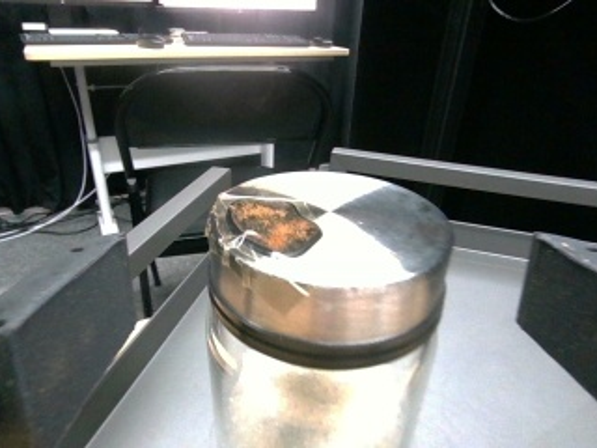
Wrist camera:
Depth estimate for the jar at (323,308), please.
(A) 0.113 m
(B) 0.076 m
B

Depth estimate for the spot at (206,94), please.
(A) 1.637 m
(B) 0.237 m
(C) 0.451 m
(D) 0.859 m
D

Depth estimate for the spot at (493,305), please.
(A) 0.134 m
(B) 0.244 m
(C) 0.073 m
B

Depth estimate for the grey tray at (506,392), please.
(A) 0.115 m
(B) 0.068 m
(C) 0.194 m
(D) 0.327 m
C

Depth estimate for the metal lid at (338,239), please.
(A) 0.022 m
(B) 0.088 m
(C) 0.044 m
B

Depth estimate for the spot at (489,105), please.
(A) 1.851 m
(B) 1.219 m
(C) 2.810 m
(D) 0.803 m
B

